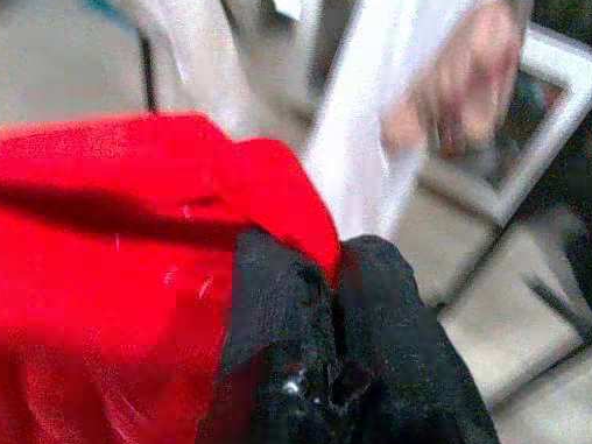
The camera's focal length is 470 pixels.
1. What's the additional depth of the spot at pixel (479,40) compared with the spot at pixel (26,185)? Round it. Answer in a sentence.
I'd say 26 centimetres.
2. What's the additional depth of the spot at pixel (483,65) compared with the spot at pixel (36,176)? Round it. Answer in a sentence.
I'd say 27 centimetres.
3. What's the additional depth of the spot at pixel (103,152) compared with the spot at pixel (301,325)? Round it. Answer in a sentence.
I'd say 4 centimetres.
